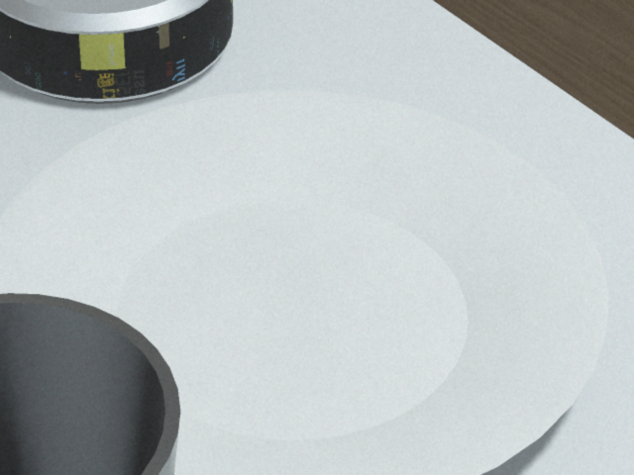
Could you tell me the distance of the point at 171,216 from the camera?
60.2cm

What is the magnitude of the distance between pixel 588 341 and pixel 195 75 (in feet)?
0.582

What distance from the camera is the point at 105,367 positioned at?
1.396ft

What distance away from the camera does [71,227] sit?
588 millimetres

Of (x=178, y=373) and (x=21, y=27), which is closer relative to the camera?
(x=178, y=373)

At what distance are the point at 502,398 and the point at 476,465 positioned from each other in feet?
0.100

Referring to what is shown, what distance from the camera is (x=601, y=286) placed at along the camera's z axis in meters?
0.565

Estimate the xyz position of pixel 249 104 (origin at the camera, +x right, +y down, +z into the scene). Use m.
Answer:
(-0.021, -0.041, 0.627)

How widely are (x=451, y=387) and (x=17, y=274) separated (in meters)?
0.126

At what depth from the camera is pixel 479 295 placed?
57.8cm

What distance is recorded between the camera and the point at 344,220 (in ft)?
1.984

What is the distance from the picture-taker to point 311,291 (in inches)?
22.85

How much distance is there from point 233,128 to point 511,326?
11.5 centimetres

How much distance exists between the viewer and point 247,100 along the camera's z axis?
62.8cm

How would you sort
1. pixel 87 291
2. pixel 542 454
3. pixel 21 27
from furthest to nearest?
1. pixel 21 27
2. pixel 87 291
3. pixel 542 454

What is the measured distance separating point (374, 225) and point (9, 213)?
0.108 meters

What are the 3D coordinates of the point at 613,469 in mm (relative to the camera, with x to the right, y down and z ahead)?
(78, 61, 535)

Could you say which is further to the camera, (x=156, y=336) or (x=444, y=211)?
(x=444, y=211)

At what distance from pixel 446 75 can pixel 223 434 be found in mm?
183

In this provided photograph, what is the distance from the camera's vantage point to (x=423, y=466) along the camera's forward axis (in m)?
0.516

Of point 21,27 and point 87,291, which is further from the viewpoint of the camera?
point 21,27

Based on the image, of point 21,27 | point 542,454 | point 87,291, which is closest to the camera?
point 542,454

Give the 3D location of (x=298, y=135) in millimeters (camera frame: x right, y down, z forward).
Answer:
(-6, -31, 622)
